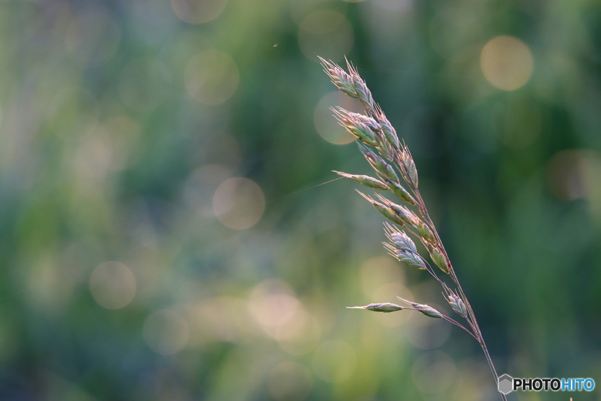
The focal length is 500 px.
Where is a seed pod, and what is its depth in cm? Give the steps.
Position in the image: (380, 307)
Edge pixels: (346, 307), (406, 307)
Size in the image = 406 − 346 = 60 px
Physical size ≈ 2.0 cm
Distance = focal length × physical size / size in the image = 500 × 2.0 / 60 = 16.7 cm
